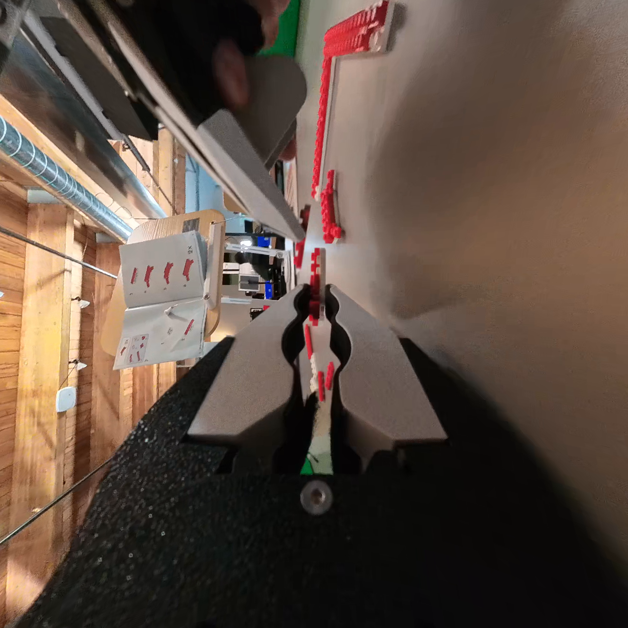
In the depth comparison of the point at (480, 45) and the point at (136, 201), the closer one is the point at (480, 45).
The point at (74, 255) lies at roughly 3666 mm from the camera.
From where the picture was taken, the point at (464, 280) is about 85 mm away.
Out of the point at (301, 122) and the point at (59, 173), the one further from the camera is the point at (59, 173).
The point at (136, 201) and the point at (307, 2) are 4660 mm apart.
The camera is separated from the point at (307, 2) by 325 mm.
